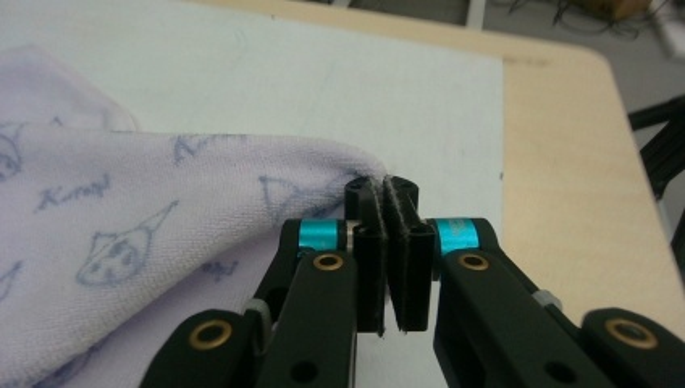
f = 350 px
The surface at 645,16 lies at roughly 64 in from the camera.
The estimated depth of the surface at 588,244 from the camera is 8 in.
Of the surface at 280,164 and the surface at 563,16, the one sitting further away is the surface at 563,16.
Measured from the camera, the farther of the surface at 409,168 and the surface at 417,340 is the surface at 409,168.
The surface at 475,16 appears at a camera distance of 58 in.
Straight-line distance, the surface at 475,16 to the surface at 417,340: 65 in.
